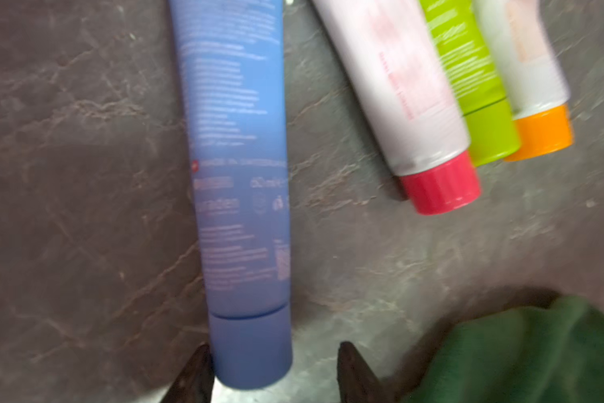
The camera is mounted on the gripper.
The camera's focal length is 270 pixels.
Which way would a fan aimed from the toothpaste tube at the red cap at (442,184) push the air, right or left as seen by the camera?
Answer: right
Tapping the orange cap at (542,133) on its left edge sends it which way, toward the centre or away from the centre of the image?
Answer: away from the centre
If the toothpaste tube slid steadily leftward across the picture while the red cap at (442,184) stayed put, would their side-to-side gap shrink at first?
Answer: no
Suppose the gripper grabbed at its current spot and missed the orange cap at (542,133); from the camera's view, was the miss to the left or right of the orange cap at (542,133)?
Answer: left
